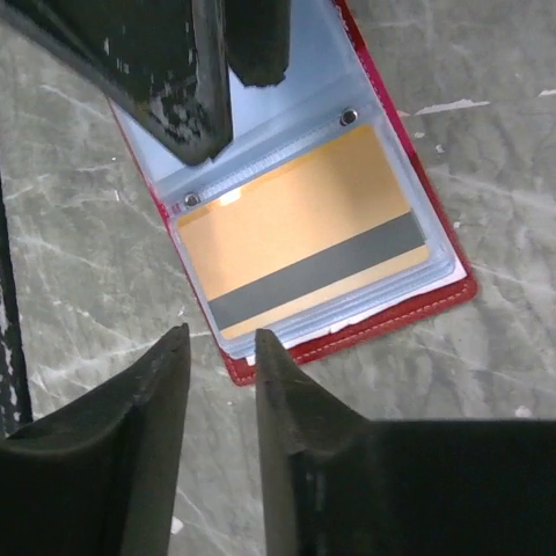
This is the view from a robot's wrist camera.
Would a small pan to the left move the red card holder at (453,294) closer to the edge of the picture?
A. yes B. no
A. yes
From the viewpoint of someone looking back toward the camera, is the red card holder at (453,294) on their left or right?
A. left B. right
A. left
